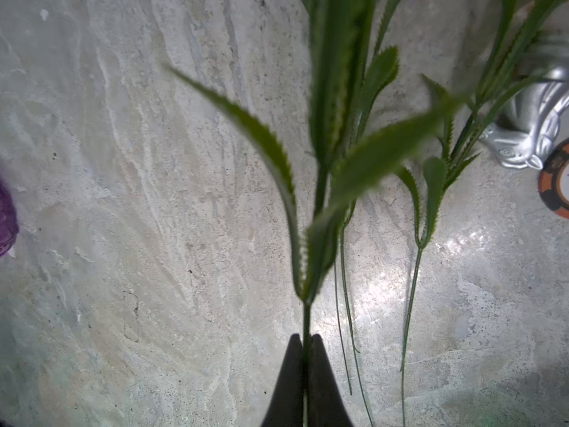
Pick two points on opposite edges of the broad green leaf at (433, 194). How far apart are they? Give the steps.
Real size ≈ 4.3 cm
Opposite edges: (432, 235), (435, 157)
Apparent size = √((435 − 432)² + (235 − 157)²) = 78 px
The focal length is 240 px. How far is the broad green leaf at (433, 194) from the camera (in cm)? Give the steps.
Depth = focal length × real size / apparent size = 240 × 4.3 / 78 = 13.2 cm
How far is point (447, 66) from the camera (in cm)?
12.7
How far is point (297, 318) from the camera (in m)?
0.188
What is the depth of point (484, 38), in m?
0.119
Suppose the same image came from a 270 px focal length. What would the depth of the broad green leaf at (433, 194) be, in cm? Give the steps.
Depth = focal length × real size / apparent size = 270 × 4.3 / 78 = 14.9 cm
